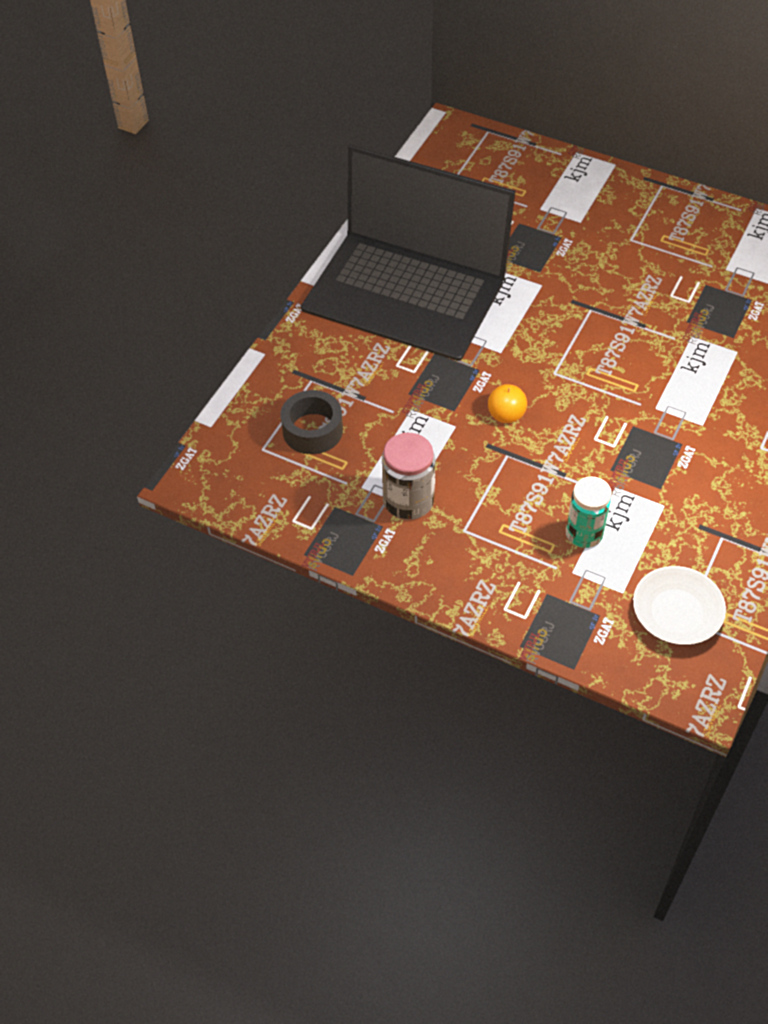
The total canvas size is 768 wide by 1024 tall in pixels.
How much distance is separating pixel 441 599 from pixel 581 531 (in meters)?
0.254

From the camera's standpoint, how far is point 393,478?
84.64 inches

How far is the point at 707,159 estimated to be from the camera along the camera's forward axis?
2662 millimetres

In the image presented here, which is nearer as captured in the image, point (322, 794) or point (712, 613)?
point (712, 613)

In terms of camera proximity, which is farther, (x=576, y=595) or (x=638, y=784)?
(x=638, y=784)

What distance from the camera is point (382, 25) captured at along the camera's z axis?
426.3 centimetres

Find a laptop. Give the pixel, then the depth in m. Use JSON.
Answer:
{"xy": [416, 254], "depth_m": 2.590}

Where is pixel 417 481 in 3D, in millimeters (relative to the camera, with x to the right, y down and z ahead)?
(54, -49, 2147)

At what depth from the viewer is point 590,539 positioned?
7.128 ft

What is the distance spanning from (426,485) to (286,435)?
0.962 feet

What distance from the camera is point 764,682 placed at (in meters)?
1.819

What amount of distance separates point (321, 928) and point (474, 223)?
138.3 centimetres

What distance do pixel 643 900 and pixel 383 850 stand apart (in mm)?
520

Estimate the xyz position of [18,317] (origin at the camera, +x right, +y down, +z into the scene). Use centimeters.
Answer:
(-97.5, -51.9, 353.5)

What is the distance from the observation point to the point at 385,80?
4099mm

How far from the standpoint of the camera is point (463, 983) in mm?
2510

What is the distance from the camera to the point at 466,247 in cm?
252.6

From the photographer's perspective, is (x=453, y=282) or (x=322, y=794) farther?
(x=322, y=794)
